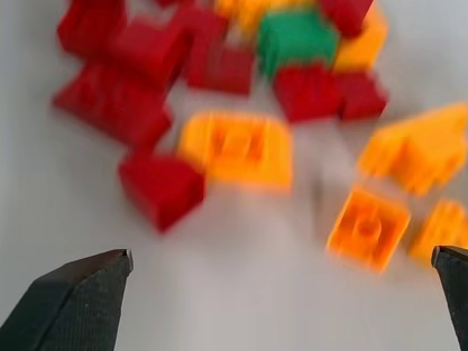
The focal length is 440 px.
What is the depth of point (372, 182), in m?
0.231
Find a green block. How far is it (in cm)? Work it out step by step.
Position in the image: (296, 35)
Endpoints: (257, 48), (334, 30)
Size in the image = √((334 - 257)² + (48 - 30)²) = 79 px
True size ≈ 4.3 cm
Distance from the camera = focal length · true size / size in the image = 440 · 4.3 / 79 = 23.9 cm
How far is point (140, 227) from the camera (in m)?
0.201
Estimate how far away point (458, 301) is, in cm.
9.6
